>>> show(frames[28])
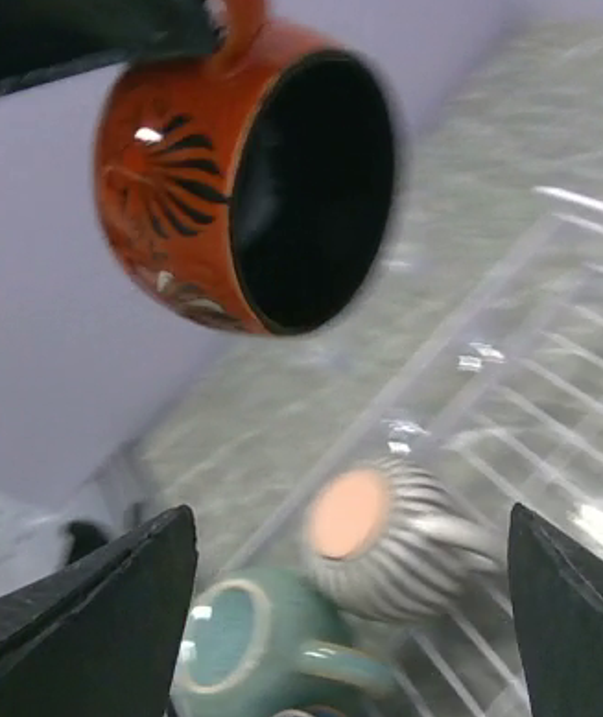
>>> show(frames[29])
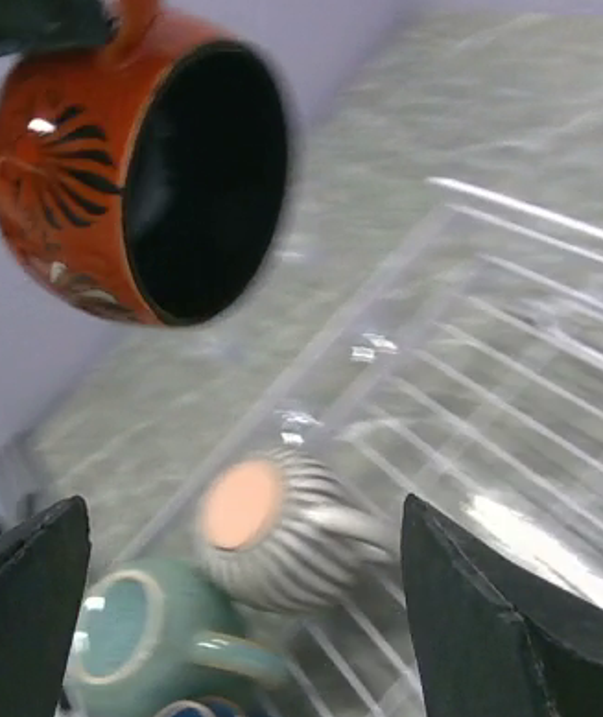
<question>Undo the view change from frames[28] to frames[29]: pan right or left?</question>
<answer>left</answer>
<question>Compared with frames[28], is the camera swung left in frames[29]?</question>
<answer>no</answer>
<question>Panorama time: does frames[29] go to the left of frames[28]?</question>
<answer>no</answer>
